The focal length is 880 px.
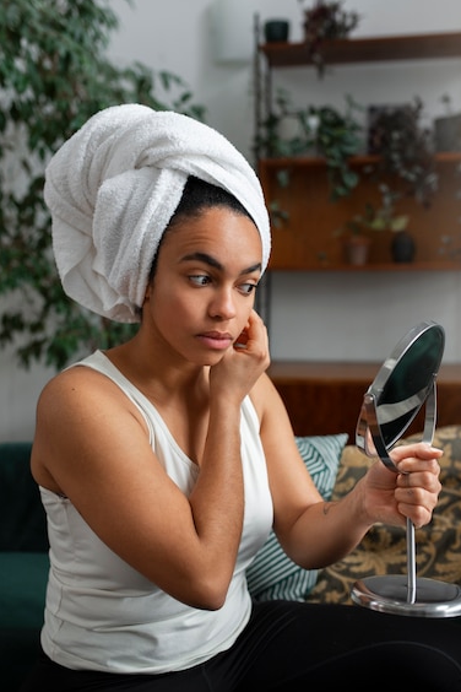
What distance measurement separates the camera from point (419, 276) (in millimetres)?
3797

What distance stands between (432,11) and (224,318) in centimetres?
301

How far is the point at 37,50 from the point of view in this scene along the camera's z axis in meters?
3.32

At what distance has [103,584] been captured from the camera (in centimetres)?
115

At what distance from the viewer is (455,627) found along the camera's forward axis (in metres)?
1.27

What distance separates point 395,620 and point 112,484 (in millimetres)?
479

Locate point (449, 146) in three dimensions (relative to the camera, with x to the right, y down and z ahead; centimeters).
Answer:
(87, -79, 347)

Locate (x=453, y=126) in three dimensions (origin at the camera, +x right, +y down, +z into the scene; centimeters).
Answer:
(88, -86, 345)

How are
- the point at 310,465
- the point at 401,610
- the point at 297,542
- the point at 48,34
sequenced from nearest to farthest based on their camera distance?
the point at 401,610
the point at 297,542
the point at 310,465
the point at 48,34

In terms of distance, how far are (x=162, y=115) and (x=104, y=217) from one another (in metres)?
0.16

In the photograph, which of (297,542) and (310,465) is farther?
(310,465)

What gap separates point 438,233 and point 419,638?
276 cm

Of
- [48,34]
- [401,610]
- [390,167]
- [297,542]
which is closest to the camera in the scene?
[401,610]

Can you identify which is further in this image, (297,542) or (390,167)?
(390,167)

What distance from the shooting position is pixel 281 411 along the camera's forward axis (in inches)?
55.6

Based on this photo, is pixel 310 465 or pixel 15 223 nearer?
pixel 310 465

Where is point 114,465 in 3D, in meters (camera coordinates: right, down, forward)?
(-0.14, 0.15, 1.07)

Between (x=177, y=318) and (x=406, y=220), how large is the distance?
8.75 feet

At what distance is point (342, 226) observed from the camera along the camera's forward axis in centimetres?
381

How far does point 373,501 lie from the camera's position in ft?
3.79

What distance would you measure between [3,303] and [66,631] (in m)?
3.07

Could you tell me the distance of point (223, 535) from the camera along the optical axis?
1.08 meters

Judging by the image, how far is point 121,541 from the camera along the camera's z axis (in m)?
1.06
